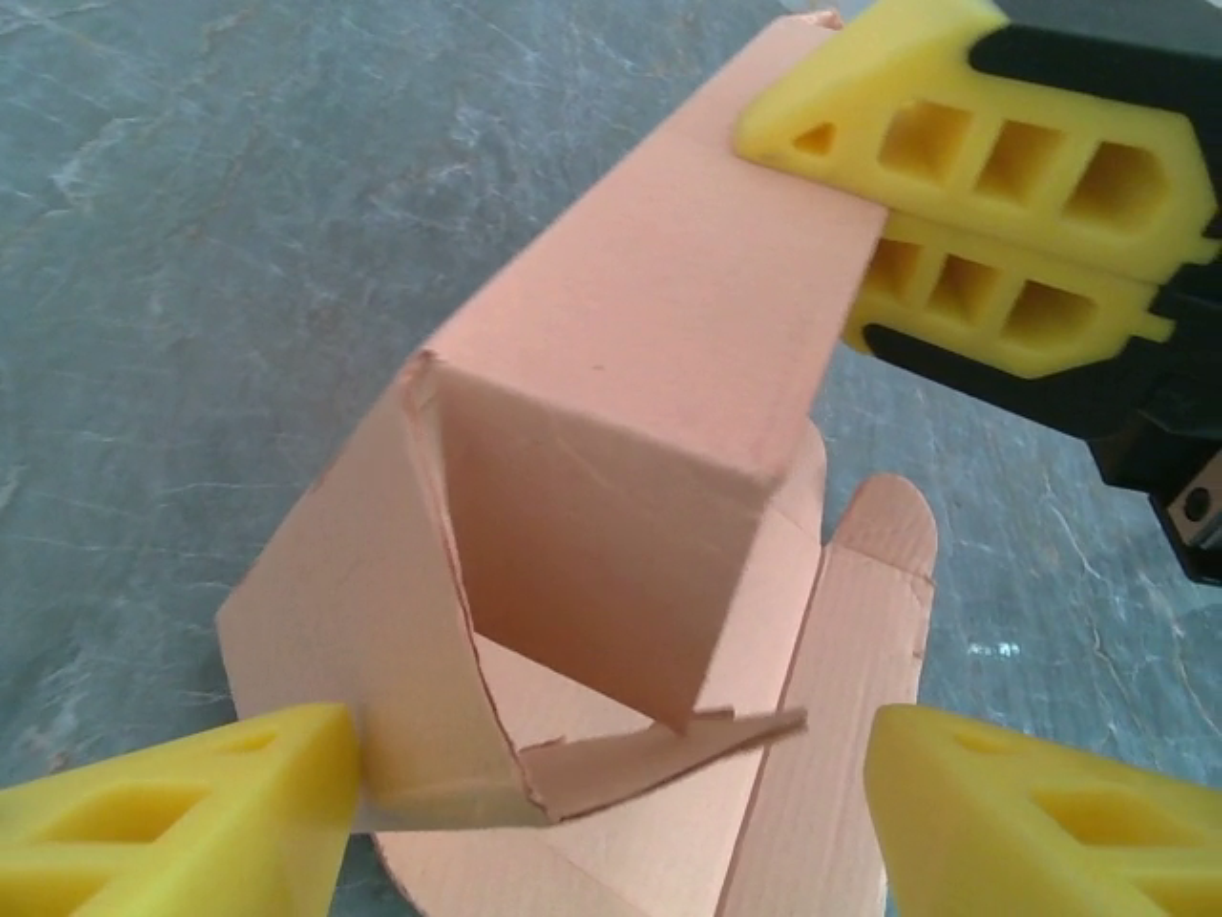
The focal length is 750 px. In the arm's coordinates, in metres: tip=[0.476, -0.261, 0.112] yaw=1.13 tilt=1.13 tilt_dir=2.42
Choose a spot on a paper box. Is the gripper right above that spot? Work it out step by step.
Paper box: pixel (631, 383)
Going straight down, the gripper lands at: (611, 738)
Error right in the picture ≈ -0.016 m (measured in the arm's xy plane; from this camera angle, the point appears right of the landing spot)
Error up in the picture ≈ 0.025 m
Picture right, in the arm's axes = (cos(yaw), sin(yaw)) = (cos(1.13), sin(1.13)) = (0.427, 0.904)
Picture up, in the arm's axes = (-sin(yaw), cos(yaw)) = (-0.904, 0.427)
Move = error right × picture right + error up × picture up = -0.016 × (0.427, 0.904) + 0.025 × (-0.904, 0.427) = (-0.029, -0.004) m
Target = tip + move = (0.476, -0.261) + (-0.029, -0.004) = (0.447, -0.265) m
Length of the move = √((-0.029)² + (-0.004)²) = 0.029 m
Lined up (within 0.02 m)? 0.029 ≥ 0.02, so no
